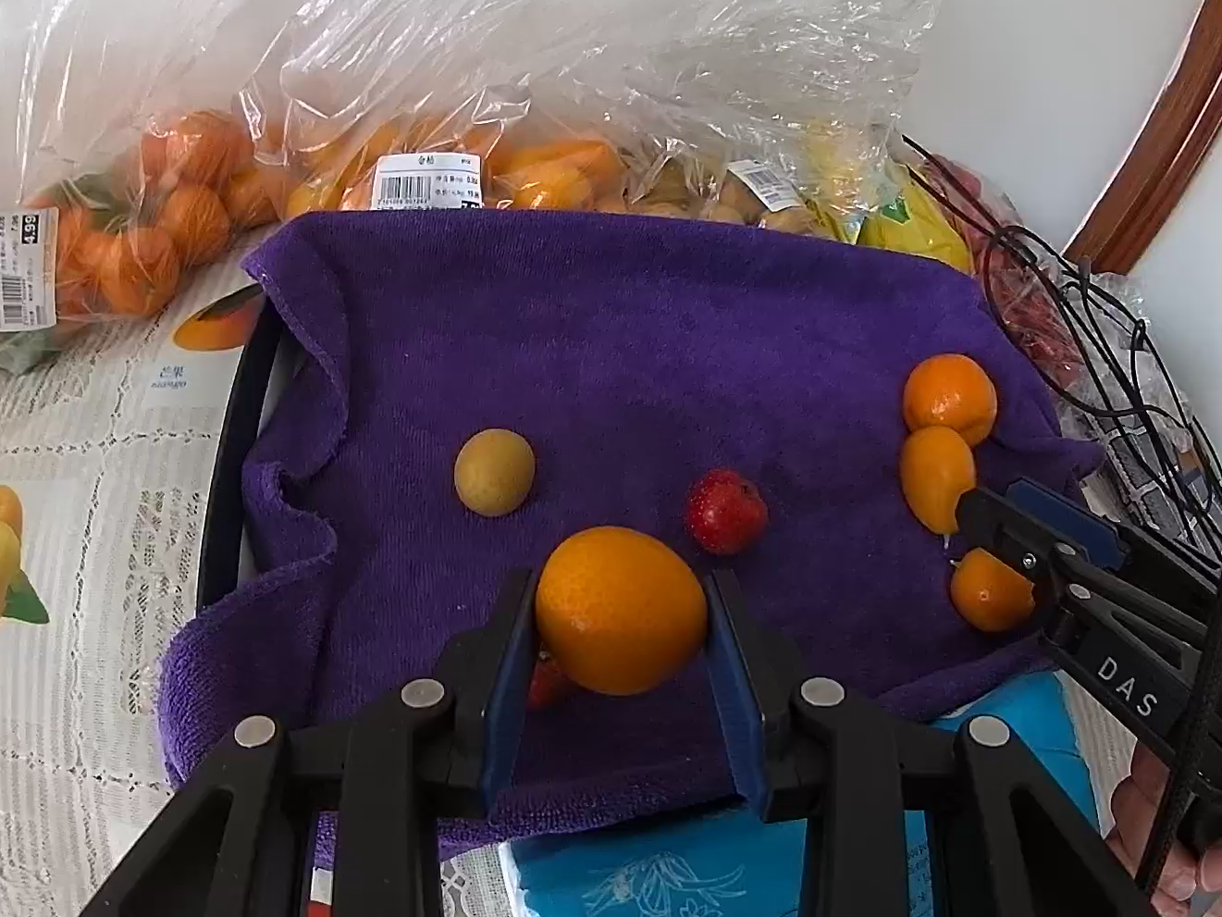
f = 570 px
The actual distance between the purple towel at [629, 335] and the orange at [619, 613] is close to 14.9 cm.
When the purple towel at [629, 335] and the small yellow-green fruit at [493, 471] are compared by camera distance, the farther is the purple towel.
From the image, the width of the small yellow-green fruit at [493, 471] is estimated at 2.4 cm.
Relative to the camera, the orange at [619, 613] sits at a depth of 9.9 cm.
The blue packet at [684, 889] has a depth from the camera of 7.7 cm.
